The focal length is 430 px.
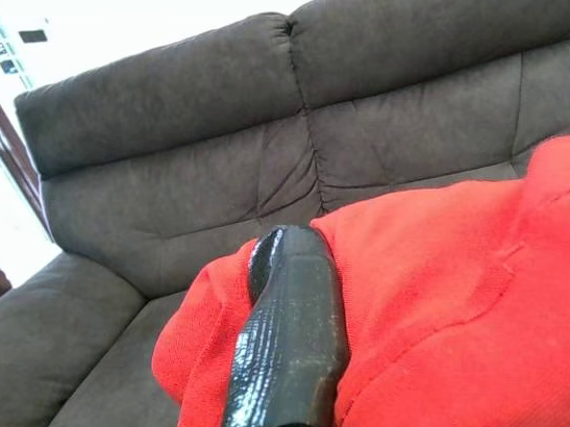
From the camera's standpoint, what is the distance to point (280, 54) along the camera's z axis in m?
0.87

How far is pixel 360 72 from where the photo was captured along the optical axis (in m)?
0.84

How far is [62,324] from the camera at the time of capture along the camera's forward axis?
829mm

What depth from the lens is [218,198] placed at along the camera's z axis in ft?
3.05

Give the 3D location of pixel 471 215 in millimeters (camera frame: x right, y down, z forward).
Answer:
(33, 0, 73)

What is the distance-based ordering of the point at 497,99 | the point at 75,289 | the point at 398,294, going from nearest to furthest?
the point at 398,294 → the point at 497,99 → the point at 75,289

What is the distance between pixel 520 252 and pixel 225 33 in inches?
35.91

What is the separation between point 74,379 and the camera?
76.6 centimetres

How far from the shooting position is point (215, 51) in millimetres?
874

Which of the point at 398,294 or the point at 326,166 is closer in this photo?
the point at 398,294

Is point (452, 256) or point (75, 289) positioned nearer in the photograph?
point (452, 256)

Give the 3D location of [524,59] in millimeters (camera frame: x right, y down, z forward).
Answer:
(456, -293, 780)

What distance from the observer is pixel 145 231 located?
38.00 inches

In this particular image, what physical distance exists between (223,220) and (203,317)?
0.84m

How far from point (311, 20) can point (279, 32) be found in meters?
0.07

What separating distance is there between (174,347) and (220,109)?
0.85 meters

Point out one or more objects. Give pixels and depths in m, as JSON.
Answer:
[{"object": "red fabric", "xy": [469, 322], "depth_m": 0.056}]

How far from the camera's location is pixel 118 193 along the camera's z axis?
0.98 m
